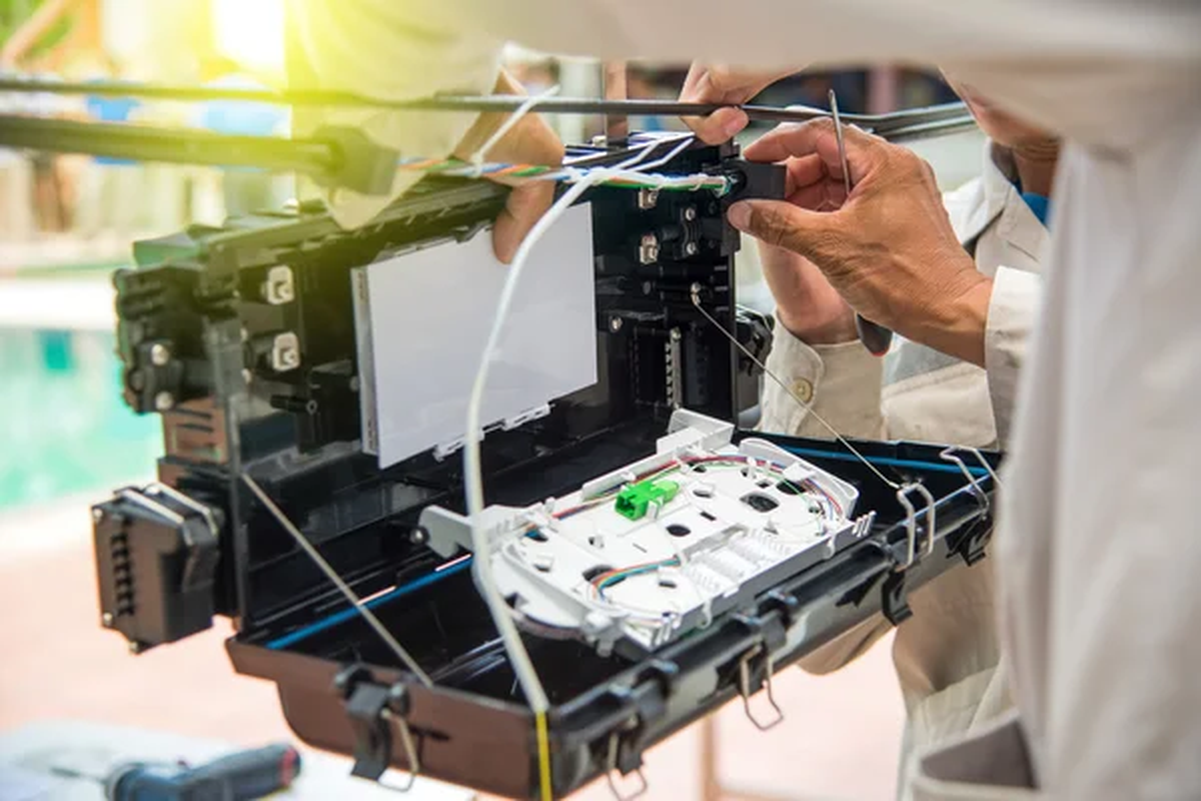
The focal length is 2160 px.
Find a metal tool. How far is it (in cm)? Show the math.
Pixel: (861, 323)
Opposite edges: (831, 89), (877, 355)
Apparent size = √((877 − 831)² + (355 − 89)²) = 270 px
Actual size ≈ 15.7 cm
Distance = focal length × actual size / apparent size = 2160 × 15.7 / 270 = 125.6 cm
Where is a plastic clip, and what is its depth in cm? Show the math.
Pixel: (377, 725)
Opposite edges: (355, 665), (399, 791)
Apparent size = √((399 − 355)² + (791 − 665)²) = 133 px
Actual size ≈ 5.5 cm
Distance = focal length × actual size / apparent size = 2160 × 5.5 / 133 = 89.3 cm
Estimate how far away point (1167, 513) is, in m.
0.753
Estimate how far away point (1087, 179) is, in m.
0.786
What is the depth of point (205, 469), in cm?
96.1
